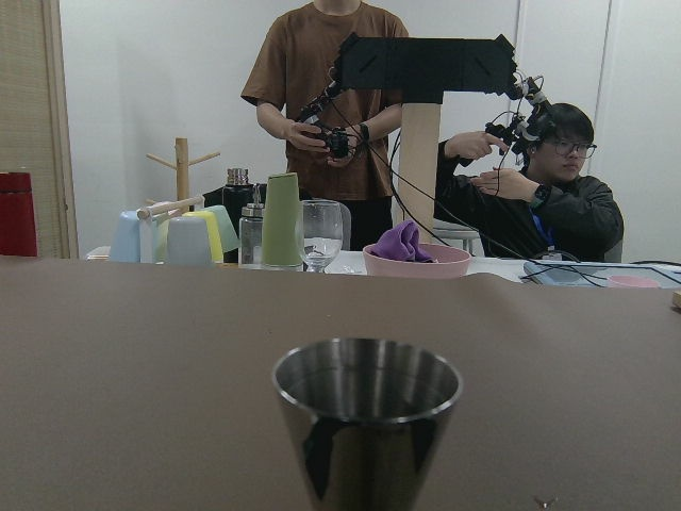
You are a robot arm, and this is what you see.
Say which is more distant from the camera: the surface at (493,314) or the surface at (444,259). That's the surface at (444,259).
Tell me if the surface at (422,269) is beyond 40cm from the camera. Yes.
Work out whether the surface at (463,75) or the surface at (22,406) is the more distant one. The surface at (463,75) is the more distant one.
